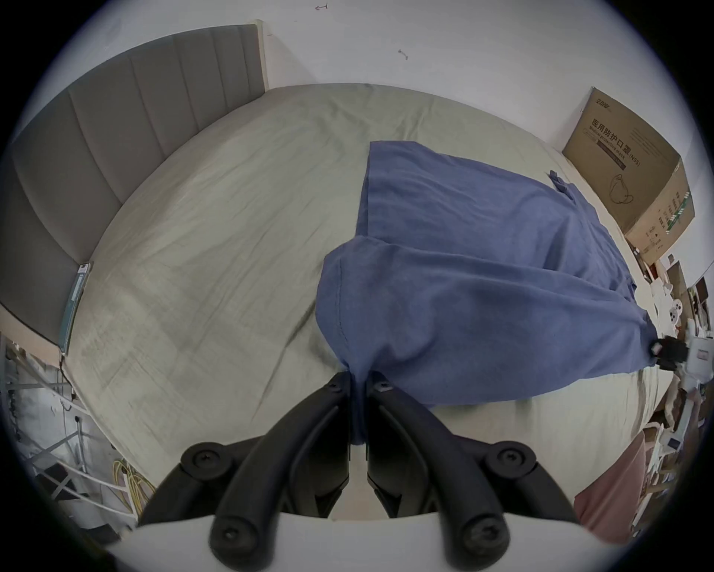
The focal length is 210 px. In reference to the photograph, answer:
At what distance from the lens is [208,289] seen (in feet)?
0.505

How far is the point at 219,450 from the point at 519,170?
54.0 centimetres

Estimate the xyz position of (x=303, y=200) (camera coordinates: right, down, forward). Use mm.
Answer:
(-56, -91, 207)

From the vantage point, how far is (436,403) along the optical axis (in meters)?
0.123

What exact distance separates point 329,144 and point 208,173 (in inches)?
7.61

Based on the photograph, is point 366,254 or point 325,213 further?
point 325,213

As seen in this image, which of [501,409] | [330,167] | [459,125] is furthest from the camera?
[459,125]

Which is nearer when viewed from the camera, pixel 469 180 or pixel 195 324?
pixel 195 324

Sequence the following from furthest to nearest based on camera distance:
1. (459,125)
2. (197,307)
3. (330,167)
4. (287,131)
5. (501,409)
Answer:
(459,125) → (287,131) → (330,167) → (197,307) → (501,409)

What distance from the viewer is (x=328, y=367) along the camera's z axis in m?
0.131

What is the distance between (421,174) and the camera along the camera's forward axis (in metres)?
0.232

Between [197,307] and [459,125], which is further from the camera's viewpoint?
[459,125]

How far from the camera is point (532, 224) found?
8.33 inches

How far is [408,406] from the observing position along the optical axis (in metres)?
0.073

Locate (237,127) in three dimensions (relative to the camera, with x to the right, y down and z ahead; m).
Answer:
(-0.272, -0.364, 0.340)

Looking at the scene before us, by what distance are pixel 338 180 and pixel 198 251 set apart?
0.566 ft

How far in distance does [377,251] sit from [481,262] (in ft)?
0.301

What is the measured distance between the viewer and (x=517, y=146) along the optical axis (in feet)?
1.278

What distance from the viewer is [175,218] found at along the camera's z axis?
196 mm

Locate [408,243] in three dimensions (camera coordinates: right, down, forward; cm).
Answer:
(4.5, -3.8, 18.0)

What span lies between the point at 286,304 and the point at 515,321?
0.180 metres

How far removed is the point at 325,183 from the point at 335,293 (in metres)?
0.145

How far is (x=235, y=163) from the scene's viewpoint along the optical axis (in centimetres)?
25.0
